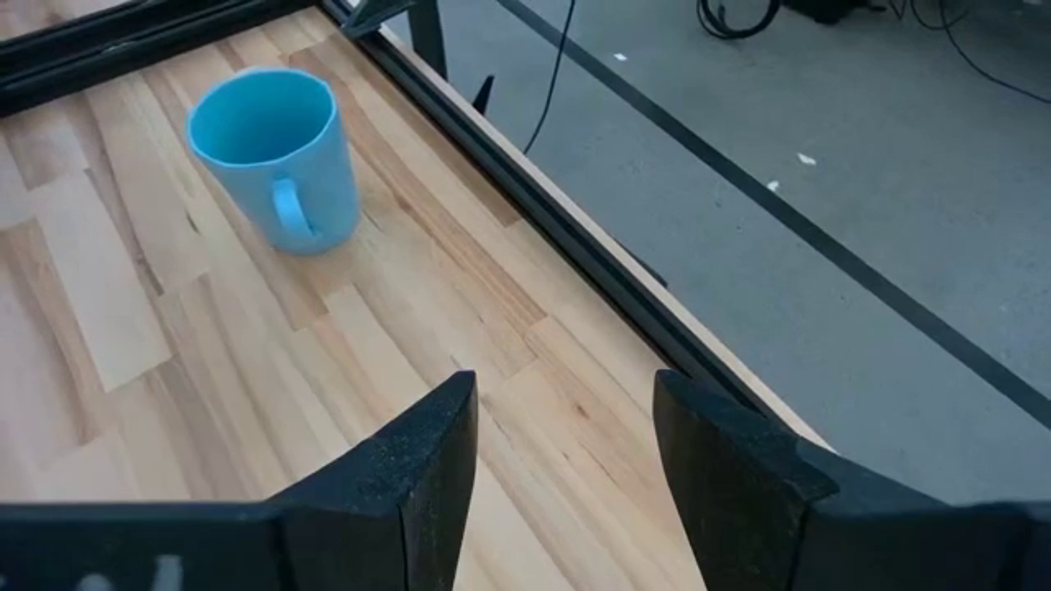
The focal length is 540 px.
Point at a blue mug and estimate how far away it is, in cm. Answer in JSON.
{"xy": [265, 132], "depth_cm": 36.8}
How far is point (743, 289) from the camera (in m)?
1.425
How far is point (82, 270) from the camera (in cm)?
37.5
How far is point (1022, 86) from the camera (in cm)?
190.8
